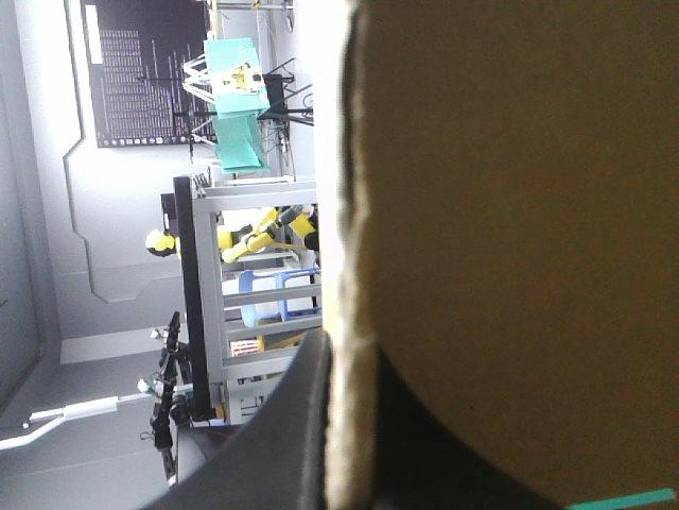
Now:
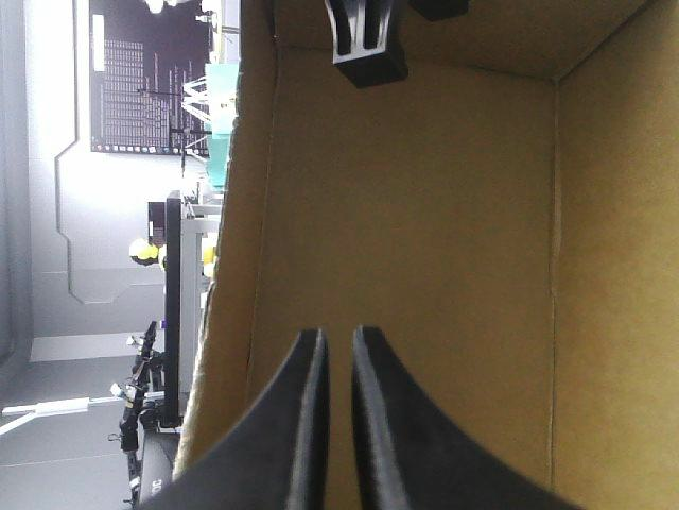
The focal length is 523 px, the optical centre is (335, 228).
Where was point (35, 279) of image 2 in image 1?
[56, 282]
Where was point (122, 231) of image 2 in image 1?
[138, 226]
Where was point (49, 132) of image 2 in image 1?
[54, 131]
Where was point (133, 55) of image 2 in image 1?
[129, 44]
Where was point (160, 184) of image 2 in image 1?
[170, 174]
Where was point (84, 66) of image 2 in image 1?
[82, 60]
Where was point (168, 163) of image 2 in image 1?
[176, 152]
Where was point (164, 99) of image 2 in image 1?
[166, 86]
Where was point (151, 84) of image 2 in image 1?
[150, 72]
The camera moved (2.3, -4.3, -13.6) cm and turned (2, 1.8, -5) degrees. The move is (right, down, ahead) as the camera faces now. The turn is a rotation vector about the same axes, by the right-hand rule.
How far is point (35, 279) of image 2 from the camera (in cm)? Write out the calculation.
Match in image 1: (56, 282)
Lens distortion: small
Without the rotation = (56, 282) rotated by (-2, -1.8, 5) degrees = (29, 276)
Shift in x = 29 − 35 = -6 px, too small to triangulate
Depth ≈ 450.6 cm
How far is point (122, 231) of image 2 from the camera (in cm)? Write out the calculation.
Match in image 1: (138, 226)
Lens distortion: small
Without the rotation = (138, 226) rotated by (-2, -1.8, 5) degrees = (119, 226)
Shift in y = 226 − 231 = -5 px, too small to triangulate
Depth ≈ 464.5 cm
